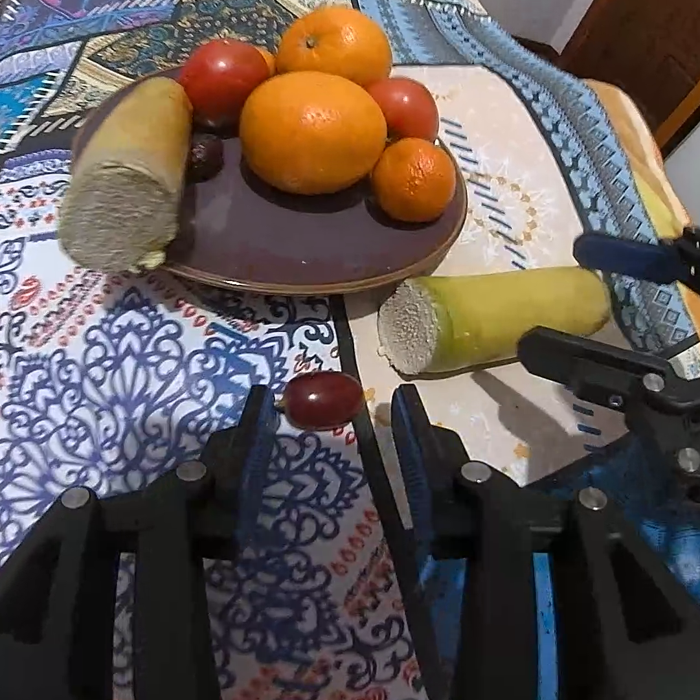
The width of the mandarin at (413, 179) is 1.4 in.
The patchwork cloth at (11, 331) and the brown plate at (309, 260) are 4.9 in apart.
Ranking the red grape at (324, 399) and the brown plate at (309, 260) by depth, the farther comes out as the brown plate.
